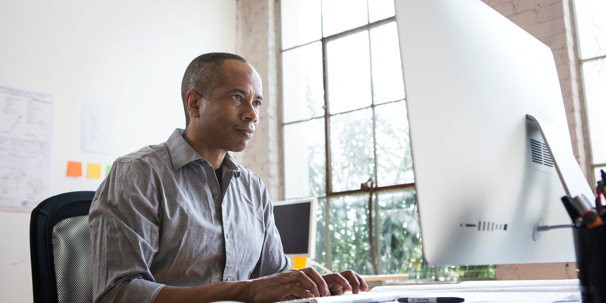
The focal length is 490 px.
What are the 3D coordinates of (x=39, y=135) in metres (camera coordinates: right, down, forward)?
(-1.37, -0.08, 2.53)

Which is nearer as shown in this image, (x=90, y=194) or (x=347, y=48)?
(x=90, y=194)

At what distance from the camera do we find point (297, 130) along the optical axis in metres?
3.65

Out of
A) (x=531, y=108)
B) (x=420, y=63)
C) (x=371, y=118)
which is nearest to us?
(x=420, y=63)

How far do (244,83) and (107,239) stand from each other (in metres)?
0.60

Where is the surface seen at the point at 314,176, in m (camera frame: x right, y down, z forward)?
(0.08, 0.18, 3.51)

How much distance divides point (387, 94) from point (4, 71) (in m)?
2.25

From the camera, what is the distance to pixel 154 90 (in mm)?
3207

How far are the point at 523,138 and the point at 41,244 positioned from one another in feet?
3.66

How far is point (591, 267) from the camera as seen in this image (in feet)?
1.66

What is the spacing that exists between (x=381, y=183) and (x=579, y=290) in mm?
2391

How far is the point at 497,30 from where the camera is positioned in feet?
2.69

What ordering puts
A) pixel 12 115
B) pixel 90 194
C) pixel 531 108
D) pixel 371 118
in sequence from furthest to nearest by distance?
pixel 371 118
pixel 12 115
pixel 90 194
pixel 531 108

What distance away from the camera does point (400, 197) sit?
313 cm

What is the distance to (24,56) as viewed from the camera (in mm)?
2525

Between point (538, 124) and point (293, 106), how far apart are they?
2984 mm

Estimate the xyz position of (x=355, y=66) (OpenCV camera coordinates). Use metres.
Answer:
(0.38, -0.61, 3.49)

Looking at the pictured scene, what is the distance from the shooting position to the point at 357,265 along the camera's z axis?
3.22m

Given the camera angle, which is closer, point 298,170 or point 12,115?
point 12,115

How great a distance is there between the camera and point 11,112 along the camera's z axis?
7.98 ft

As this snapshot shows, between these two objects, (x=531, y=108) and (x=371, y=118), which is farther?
(x=371, y=118)

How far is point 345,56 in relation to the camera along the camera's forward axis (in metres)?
3.55

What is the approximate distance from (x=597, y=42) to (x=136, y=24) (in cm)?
277
